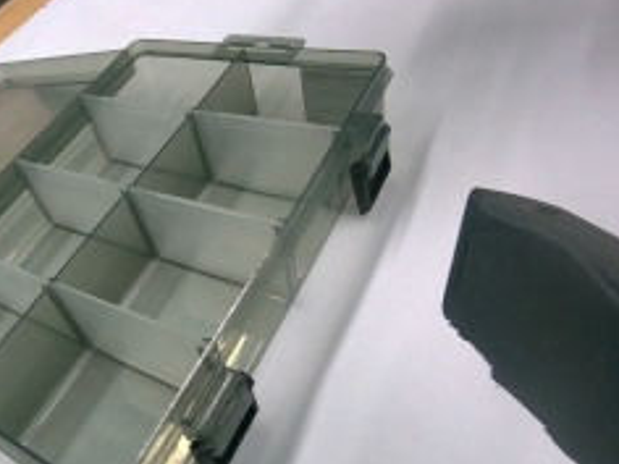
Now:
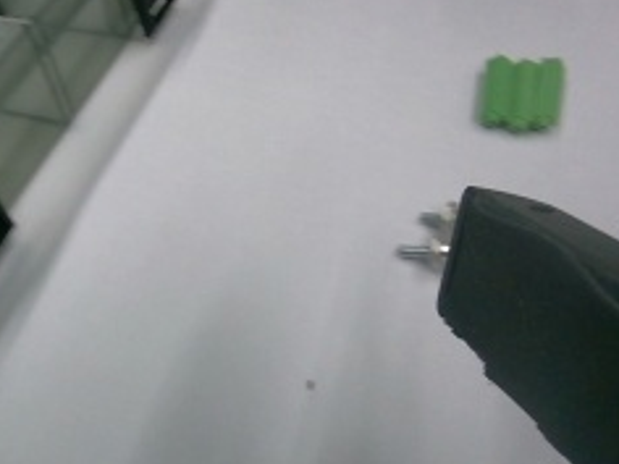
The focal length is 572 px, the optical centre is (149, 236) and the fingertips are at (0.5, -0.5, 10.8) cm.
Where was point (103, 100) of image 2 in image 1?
[325, 275]
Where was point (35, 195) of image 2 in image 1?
[269, 374]
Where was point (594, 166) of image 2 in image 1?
out of view
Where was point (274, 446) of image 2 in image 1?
out of view
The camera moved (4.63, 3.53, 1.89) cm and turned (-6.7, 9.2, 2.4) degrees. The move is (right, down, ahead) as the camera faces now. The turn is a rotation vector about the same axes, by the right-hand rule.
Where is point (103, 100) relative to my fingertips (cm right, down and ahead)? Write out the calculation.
Same point in image 1: (325, 275)
Lens distortion: small
Corrected for the turn = (325, 275) rotated by (6.7, -9.2, -2.4) degrees = (228, 202)
Parallax in x = 228 - 103 = 125 px
Pixels from centre = 228 - 149 = 79 px
Depth = (focal length · move right - pixels from centre · move ahead) / parallax = (572 · 4.63 - 79 · 1.89) / 125 = (2648.36 - 149.31) / 125 = 2499.05 / 125 = 20.0 cm
Right of the camera = (x - centre x) · depth / focal length = (103 - 149) · 20.0 / 572 = -1.6 cm
Down from the camera = (y - centre y) · depth / focal length = (100 - 236) · 20.0 / 572 = -4.8 cm
From the fingertips = (right, down, depth) - fingertips = (-1.6, -4.8, 20.0) - (0.5, -0.5, 10.8) = (-2.1, -4.3, 9.2) cm
Between the fingers? no
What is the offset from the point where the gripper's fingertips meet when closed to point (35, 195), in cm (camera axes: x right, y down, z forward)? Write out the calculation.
Same point in image 1: (269, 374)
Lens distortion: small
Corrected for the turn = (269, 374) rotated by (6.7, -9.2, -2.4) degrees = (178, 300)
Parallax in x = 178 - 35 = 143 px
Pixels from centre = 178 - 149 = 29 px
Depth = (focal length · move right - pixels from centre · move ahead) / parallax = (572 · 4.63 - 29 · 1.89) / 143 = (2648.36 - 54.81) / 143 = 2593.55 / 143 = 18.1 cm
Right of the camera = (x - centre x) · depth / focal length = (35 - 149) · 18.1 / 572 = -3.6 cm
Down from the camera = (y - centre y) · depth / focal length = (195 - 236) · 18.1 / 572 = -1.3 cm
From the fingertips = (right, down, depth) - fingertips = (-3.6, -1.3, 18.1) - (0.5, -0.5, 10.8) = (-4.1, -0.8, 7.3) cm
Between the fingers? no
